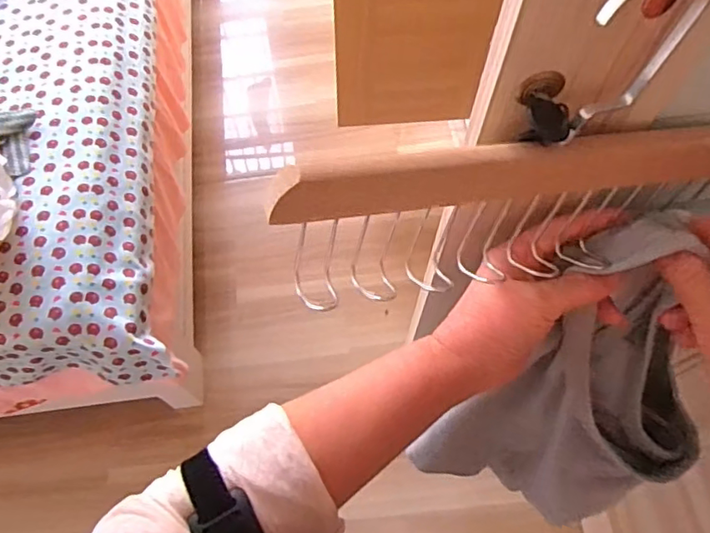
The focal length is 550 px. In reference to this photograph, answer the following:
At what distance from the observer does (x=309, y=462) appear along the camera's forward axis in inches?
12.35

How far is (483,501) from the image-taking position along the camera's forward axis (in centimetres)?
121.1

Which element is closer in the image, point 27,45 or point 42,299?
point 42,299

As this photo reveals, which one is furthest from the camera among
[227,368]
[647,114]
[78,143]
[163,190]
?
[227,368]

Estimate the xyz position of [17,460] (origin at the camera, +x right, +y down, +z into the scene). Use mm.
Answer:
(-818, 469, 1285)

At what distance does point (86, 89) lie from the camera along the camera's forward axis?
101.1 cm

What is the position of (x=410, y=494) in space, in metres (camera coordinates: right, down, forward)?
(0.110, 0.480, 1.222)

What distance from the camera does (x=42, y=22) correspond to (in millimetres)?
1078

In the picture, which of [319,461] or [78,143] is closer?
[319,461]

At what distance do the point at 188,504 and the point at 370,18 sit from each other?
103.1cm

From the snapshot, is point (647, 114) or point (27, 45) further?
point (27, 45)

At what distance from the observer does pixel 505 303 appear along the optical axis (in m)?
0.328

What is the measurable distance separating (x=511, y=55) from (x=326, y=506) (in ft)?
0.826

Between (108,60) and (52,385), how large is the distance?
0.646m

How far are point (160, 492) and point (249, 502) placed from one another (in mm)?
52

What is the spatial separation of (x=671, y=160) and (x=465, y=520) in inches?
42.29

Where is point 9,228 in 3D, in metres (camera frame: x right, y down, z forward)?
(-0.569, -0.062, 0.853)

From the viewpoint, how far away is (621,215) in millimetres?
340

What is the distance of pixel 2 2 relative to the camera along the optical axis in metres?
1.091

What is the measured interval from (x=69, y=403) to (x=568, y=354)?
1.102 metres

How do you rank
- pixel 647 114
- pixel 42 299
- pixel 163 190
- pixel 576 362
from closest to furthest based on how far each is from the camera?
pixel 647 114 → pixel 576 362 → pixel 42 299 → pixel 163 190

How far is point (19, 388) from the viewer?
3.186ft

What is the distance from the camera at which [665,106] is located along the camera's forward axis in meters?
0.290
